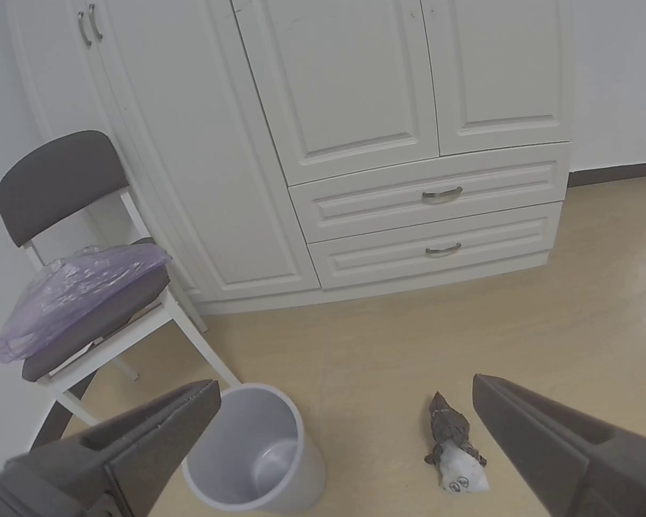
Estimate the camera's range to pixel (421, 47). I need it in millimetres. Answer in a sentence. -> From where the picture was taken, pixel (421, 47) is about 480 millimetres away.
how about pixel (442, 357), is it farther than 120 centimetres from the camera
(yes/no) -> No.
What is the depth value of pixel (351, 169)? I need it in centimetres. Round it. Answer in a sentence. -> Seen from the camera, pixel (351, 169) lies at a depth of 67 centimetres.
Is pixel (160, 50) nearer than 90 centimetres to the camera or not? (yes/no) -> Yes.
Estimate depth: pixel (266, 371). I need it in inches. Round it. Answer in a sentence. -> Pixel (266, 371) appears at a camera distance of 31 inches.
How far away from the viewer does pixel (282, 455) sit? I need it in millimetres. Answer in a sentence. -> The estimated depth of pixel (282, 455) from the camera is 572 millimetres.
